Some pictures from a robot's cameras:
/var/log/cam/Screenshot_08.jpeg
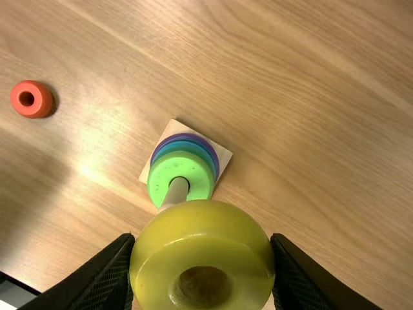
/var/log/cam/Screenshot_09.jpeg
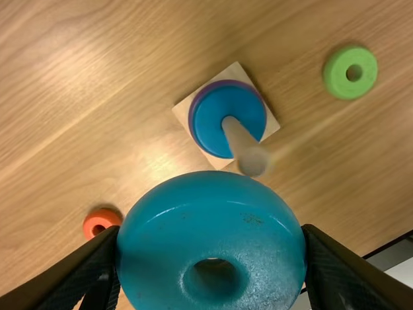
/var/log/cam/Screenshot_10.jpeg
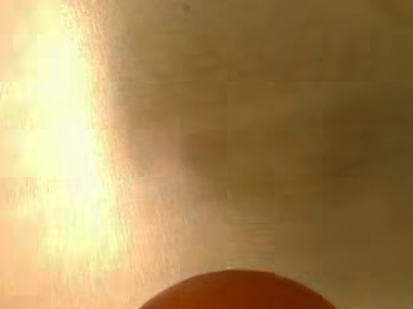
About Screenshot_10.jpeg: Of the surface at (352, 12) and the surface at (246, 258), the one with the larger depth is the surface at (246, 258).
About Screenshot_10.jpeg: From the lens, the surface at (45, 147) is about fourteen centimetres away.
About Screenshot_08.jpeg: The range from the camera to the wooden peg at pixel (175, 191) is seventeen centimetres.
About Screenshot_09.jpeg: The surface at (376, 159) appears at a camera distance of thirty centimetres.
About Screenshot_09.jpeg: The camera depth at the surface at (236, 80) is twenty-five centimetres.
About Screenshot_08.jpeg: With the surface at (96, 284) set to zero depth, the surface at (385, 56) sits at twenty-four centimetres.
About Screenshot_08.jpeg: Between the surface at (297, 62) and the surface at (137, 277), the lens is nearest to the surface at (137, 277).
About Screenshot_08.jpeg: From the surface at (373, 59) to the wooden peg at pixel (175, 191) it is thirty centimetres.
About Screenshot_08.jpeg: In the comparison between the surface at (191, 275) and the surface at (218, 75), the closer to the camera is the surface at (191, 275).
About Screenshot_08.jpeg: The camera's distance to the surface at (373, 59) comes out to thirty centimetres.
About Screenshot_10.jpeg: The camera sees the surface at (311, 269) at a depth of fifteen centimetres.
